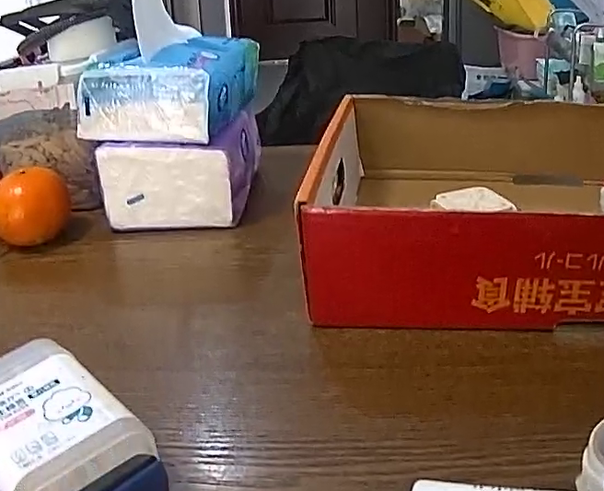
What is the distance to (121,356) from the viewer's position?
35.6 centimetres

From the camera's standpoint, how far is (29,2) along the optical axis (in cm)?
254.2

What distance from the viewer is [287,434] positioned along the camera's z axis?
0.29 meters

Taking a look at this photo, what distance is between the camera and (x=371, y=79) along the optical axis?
1747 mm

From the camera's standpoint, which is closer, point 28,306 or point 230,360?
point 230,360

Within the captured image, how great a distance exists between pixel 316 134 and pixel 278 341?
1.46 metres

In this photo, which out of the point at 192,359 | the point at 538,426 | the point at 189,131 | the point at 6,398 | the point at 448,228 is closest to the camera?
the point at 6,398

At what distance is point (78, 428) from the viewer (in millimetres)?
241

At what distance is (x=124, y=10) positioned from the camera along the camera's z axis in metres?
0.52

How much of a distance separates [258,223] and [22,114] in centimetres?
21.4

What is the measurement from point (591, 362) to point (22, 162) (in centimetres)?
45.2

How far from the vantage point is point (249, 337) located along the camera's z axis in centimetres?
36.5

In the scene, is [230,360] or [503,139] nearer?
[230,360]

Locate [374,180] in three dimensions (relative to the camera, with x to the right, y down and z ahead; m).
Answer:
(0.057, -0.053, 0.551)

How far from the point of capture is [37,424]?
24.2 centimetres

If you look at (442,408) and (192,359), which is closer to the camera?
(442,408)

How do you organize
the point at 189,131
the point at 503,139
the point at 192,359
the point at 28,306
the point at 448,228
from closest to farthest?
the point at 448,228 < the point at 192,359 < the point at 28,306 < the point at 189,131 < the point at 503,139

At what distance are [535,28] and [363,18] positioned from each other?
7.598 feet

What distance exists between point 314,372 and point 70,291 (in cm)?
18.6

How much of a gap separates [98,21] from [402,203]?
0.28 meters

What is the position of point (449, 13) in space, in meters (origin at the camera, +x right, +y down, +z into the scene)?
(0.648, -1.065, 2.968)

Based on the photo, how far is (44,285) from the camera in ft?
1.43

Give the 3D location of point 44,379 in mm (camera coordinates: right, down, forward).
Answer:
(-107, 53, 265)
